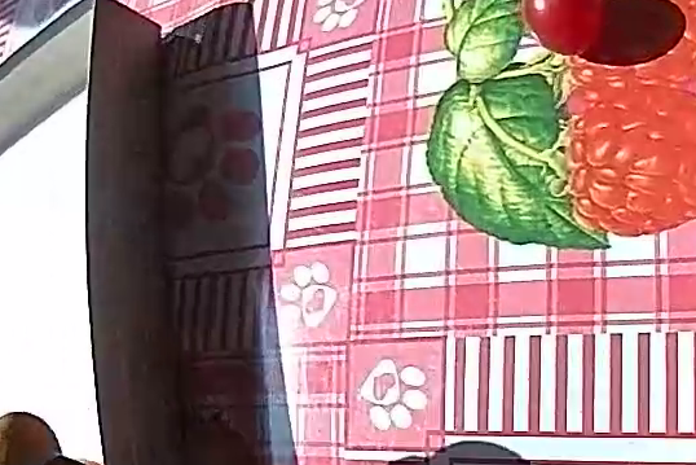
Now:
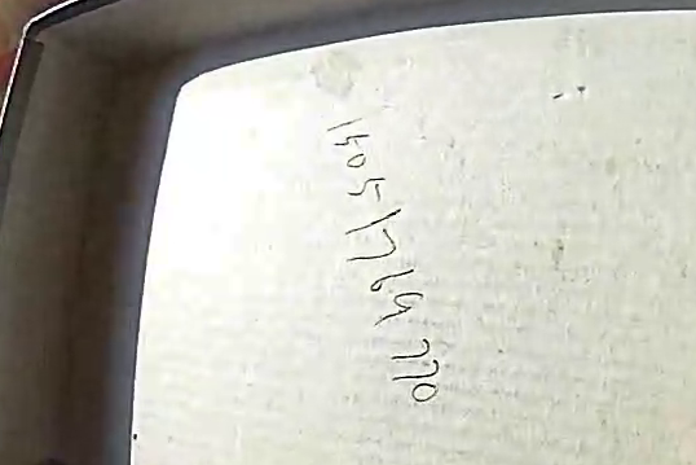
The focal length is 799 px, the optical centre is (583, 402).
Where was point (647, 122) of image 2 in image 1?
[78, 144]
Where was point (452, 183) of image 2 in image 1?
[22, 209]
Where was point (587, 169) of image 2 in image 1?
[61, 176]
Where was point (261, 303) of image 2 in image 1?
out of view
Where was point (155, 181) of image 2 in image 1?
out of view
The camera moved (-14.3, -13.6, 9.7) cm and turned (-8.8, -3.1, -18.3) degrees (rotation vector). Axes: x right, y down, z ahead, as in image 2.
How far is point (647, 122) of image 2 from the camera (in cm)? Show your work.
Same point in image 1: (78, 144)
Lens distortion: too large to triangulate
Depth by eye ≈ 13.6 cm
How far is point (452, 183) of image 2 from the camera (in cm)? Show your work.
Same point in image 1: (22, 209)
Lens distortion: too large to triangulate
Depth by eye ≈ 14.8 cm
